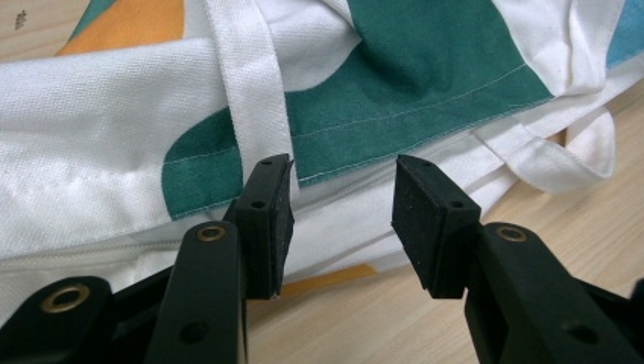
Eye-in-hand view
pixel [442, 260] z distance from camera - 8 centimetres
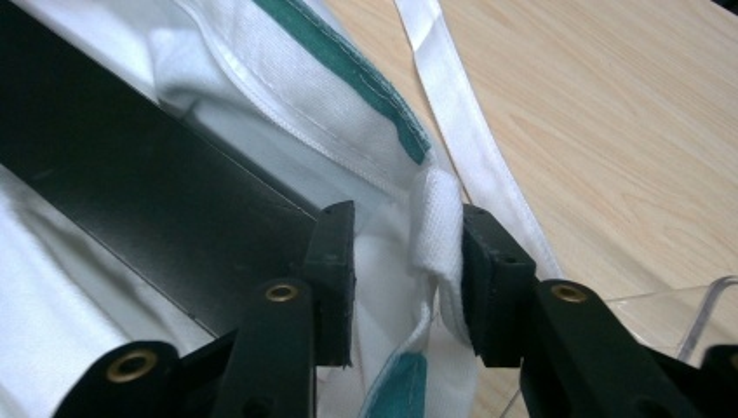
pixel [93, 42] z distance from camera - 18 centimetres
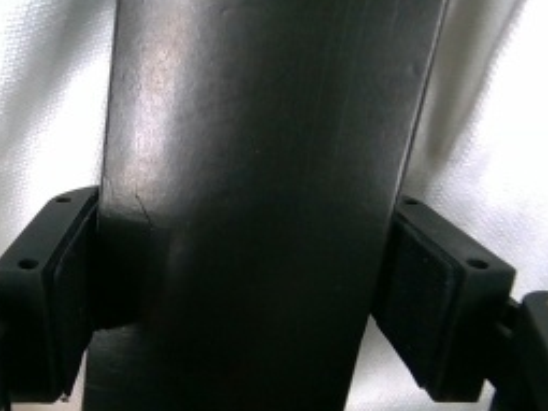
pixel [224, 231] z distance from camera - 8 centimetres
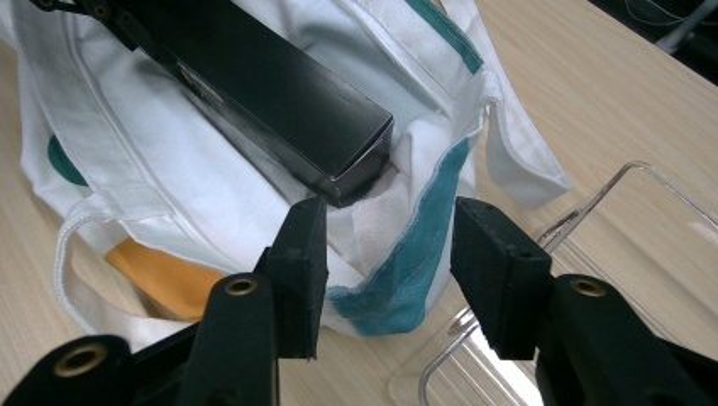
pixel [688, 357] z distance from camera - 6 centimetres
